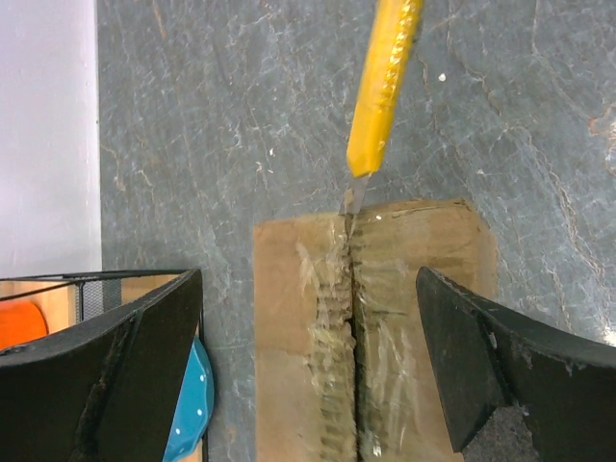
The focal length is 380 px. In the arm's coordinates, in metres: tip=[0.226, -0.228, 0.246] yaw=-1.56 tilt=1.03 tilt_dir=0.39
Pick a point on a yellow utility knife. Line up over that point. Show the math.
Yellow utility knife: pixel (397, 21)
Spot straight below the gripper: (330, 276)
Error right in the image ~ 0.040 m
Error up in the image ~ 0.088 m
Image right, in the arm's axes = (cos(yaw), sin(yaw)) = (cos(-1.56), sin(-1.56)) = (0.011, -1.000)
Image up, in the arm's axes = (-sin(yaw), cos(yaw)) = (1.000, 0.011)
Move = error right * image right + error up * image up = 0.040 * (0.011, -1.000) + 0.088 * (1.000, 0.011) = (0.088, -0.039) m
Target = tip + move = (0.226, -0.228) + (0.088, -0.039) = (0.314, -0.267) m
Distance to move = sqrt(0.088**2 + (-0.039)**2) = 0.096 m
Already lined up (within 0.02 m)? 0.096 >= 0.02, so no
